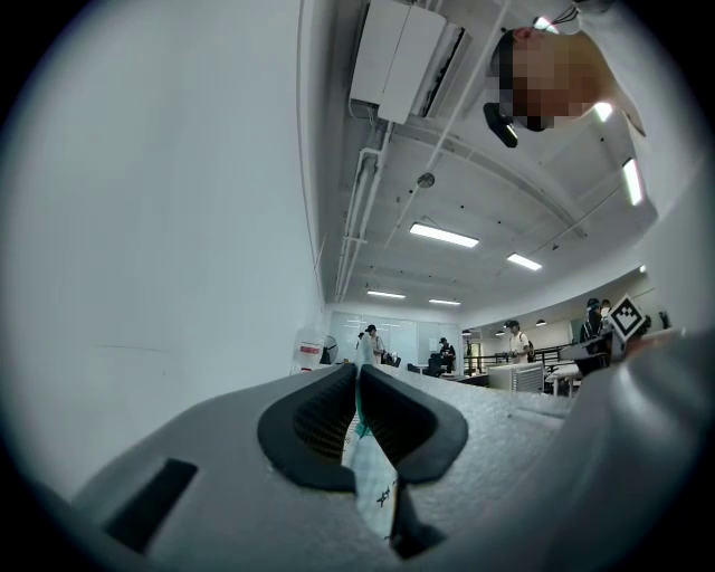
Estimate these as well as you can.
point (391, 282) camera range: 568 centimeters.
point (304, 246) camera range: 153 centimeters.
point (488, 263) camera range: 415 centimeters.
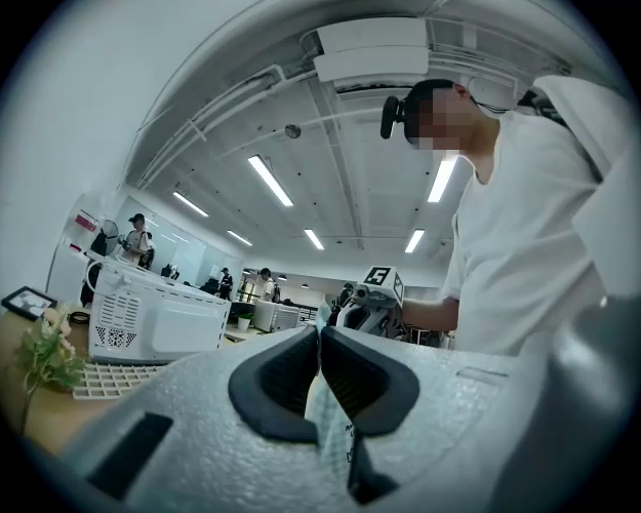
point (198, 171) camera range: 330 centimeters.
point (277, 161) camera range: 288 centimeters.
point (291, 232) camera range: 571 centimeters.
